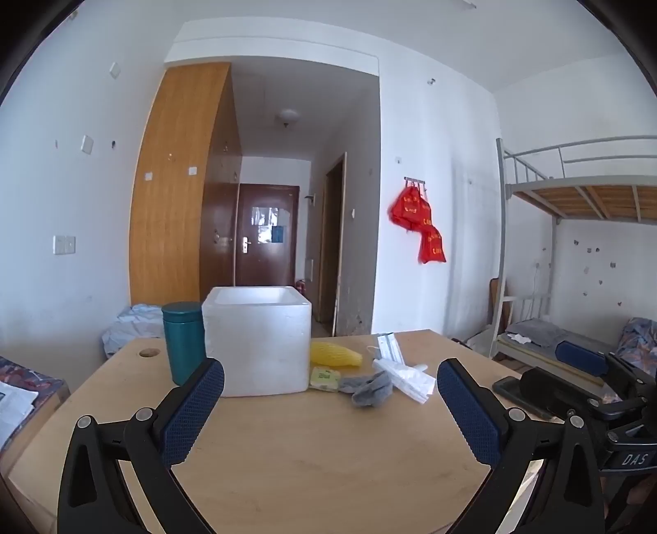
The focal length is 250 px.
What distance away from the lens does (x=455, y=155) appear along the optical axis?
187.0 cm

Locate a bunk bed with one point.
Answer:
(575,206)

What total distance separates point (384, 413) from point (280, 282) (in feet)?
13.034

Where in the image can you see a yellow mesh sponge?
[336,354]

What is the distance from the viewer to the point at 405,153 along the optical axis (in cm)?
173.4

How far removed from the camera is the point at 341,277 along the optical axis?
2526mm

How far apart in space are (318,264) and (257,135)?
2023 mm

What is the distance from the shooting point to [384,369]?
42.8cm

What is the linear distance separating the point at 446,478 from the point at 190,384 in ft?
0.964

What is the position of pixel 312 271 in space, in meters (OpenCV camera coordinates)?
(-0.263, -0.214, 3.720)

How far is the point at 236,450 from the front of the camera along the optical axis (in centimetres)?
25.1

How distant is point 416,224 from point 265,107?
2.033 m

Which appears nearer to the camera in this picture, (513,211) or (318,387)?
(318,387)

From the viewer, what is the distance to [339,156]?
2592mm

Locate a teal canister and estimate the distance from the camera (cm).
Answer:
(184,343), 37.2 cm

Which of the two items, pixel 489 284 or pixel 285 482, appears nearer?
pixel 285 482

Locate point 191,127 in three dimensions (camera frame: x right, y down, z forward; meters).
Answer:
(-1.008, -1.153, 1.358)

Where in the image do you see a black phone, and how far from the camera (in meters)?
[509,388], 0.364 meters

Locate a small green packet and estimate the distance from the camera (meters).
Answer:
(325,378), 0.428 meters

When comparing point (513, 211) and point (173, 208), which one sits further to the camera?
point (513, 211)

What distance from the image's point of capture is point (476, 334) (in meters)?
1.993

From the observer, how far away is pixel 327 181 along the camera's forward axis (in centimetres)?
304.2

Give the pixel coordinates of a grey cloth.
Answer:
(370,388)
